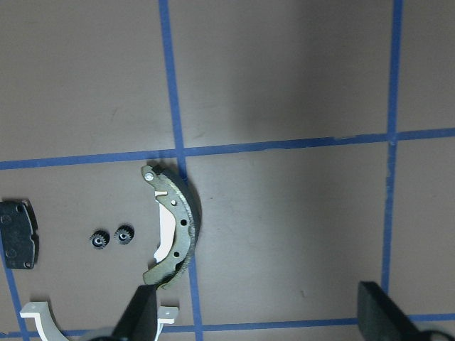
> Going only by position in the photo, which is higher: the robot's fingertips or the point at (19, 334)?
The robot's fingertips.
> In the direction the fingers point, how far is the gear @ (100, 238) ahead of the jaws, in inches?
Approximately 9.4 in.
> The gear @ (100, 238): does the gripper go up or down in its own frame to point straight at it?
Down.
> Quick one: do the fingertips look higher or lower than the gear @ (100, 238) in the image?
Lower.
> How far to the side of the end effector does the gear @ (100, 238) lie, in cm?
Left by 17.3 cm.
